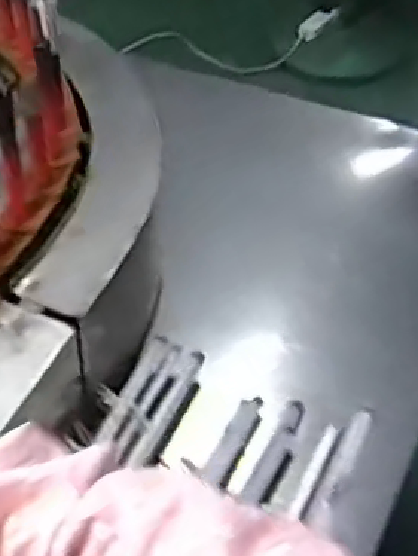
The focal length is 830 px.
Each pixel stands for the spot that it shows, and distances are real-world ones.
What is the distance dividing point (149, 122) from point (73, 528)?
65.7 cm

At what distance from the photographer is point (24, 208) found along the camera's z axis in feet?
2.732

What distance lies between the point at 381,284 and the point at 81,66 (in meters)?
0.462

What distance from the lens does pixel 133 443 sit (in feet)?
2.732

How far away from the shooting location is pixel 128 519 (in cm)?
38.4

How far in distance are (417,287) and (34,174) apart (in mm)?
503

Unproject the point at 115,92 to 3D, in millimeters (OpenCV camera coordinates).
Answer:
(-113, -218, 1003)

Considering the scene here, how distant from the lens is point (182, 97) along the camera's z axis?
1180 mm

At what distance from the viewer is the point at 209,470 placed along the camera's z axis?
0.857m

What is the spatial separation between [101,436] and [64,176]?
26.8 cm

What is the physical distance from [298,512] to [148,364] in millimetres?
214

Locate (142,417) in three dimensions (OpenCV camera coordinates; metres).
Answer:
(-0.069, 0.143, 0.849)

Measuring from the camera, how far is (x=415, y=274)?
3.518ft

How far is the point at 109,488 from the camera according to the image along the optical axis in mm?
399

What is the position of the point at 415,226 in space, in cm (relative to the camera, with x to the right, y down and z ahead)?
(24.8, -6.0, 107.3)

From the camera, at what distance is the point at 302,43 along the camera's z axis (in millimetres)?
2389

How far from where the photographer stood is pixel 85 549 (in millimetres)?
383

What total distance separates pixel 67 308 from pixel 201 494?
41.5cm
